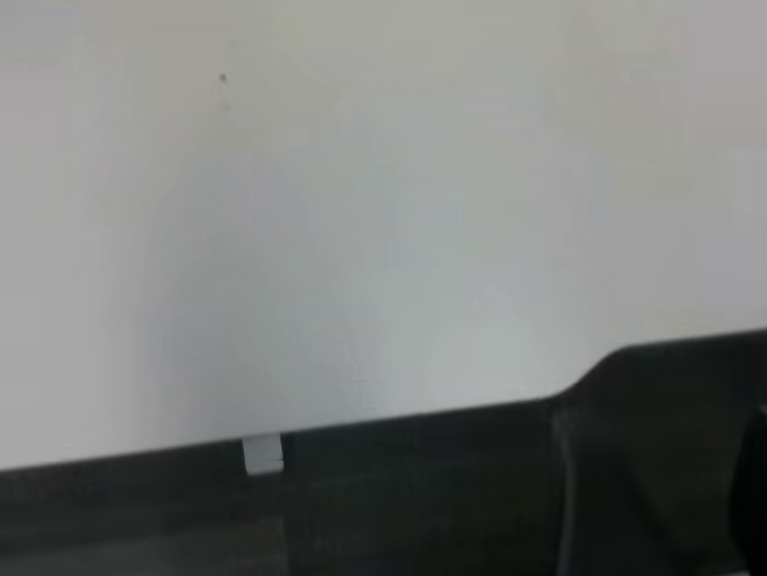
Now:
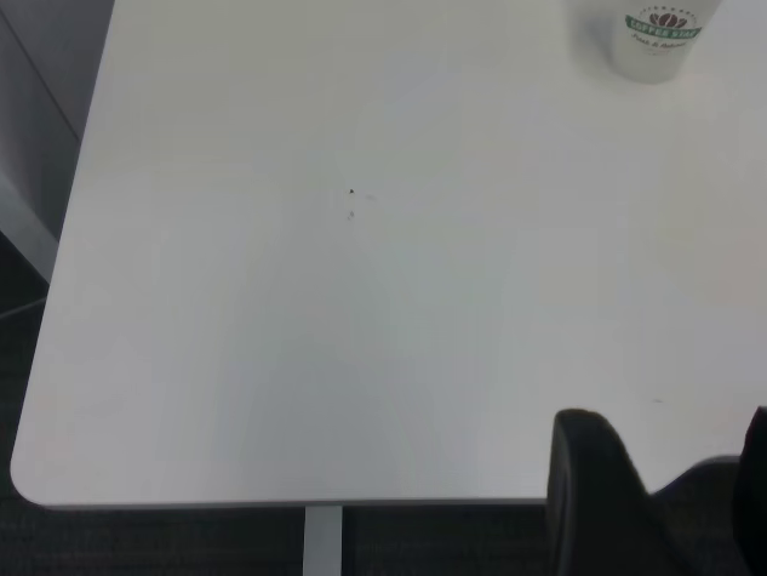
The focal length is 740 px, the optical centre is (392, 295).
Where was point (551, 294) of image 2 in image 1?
[452, 182]
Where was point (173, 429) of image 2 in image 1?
[57, 375]
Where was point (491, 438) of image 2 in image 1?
[399, 346]
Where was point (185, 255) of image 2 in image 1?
[36, 172]
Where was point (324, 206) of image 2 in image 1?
[190, 98]
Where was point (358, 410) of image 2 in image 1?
[257, 332]
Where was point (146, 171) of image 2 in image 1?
out of view
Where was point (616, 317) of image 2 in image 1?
[520, 202]
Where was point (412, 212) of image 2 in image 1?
[293, 98]
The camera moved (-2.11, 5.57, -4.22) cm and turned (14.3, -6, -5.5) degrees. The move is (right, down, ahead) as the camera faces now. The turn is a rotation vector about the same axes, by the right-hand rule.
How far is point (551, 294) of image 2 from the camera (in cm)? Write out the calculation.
Same point in image 1: (452, 182)
Lens distortion: small
Without the rotation = (452, 182) rotated by (-14.3, 6, 5.5) degrees = (532, 378)
Disparity in y = 378 - 294 = 84 px
Pixels from centre = 378 - 295 = 83 px
Depth = (focal length × move down - pixels from centre × move ahead) / disparity = (740 × 5.57 - 83 × (-4.22)) / 84 = (4121.8 - (-350.26)) / 84 = 4472.06 / 84 = 53.2 cm
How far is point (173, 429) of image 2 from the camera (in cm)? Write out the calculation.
Same point in image 1: (57, 375)
Lens distortion: small
Without the rotation = (57, 375) rotated by (-14.3, 6, 5.5) degrees = (117, 533)
Disparity in y = 533 - 429 = 104 px
Pixels from centre = 533 - 295 = 238 px
Depth = (focal length × move down - pixels from centre × move ahead) / disparity = (740 × 5.57 - 238 × (-4.22)) / 104 = (4121.8 - (-1004.36)) / 104 = 5126.16 / 104 = 49.3 cm
